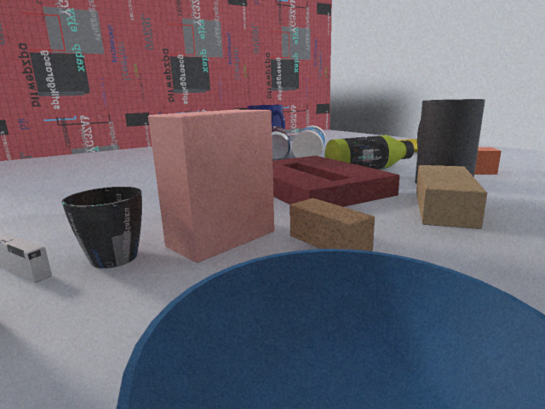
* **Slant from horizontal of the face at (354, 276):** 57°
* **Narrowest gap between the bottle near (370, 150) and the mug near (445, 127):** 3.2 cm
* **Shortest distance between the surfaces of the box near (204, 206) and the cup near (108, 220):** 1.2 cm
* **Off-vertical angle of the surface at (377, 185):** 0°
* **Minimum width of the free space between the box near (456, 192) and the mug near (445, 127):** 2.1 cm
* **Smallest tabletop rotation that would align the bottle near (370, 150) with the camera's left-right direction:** 20°
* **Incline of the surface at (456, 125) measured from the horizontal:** 90°
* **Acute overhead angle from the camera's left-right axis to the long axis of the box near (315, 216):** 52°
